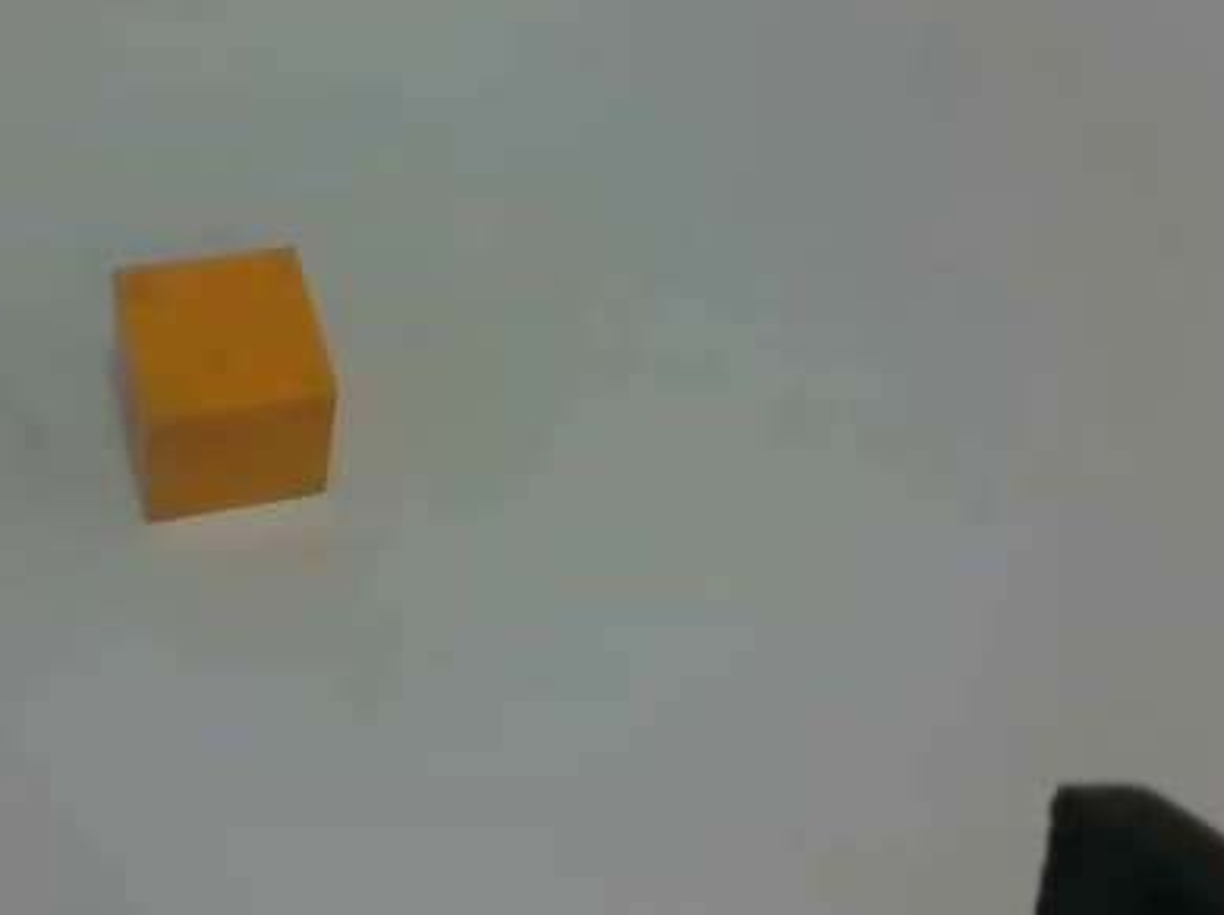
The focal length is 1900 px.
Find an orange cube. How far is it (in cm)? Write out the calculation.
Location: (221, 366)
Edge pixels: (205, 258), (246, 503)
Span in pixels = sqrt((246 - 205)^2 + (503 - 258)^2) = 248 px
Real span ≈ 5.3 cm
Depth = focal length * real span / span in pixels = 1900 * 5.3 / 248 = 40.6 cm
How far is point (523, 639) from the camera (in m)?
0.399
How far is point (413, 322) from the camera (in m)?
0.444
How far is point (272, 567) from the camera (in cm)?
40.4
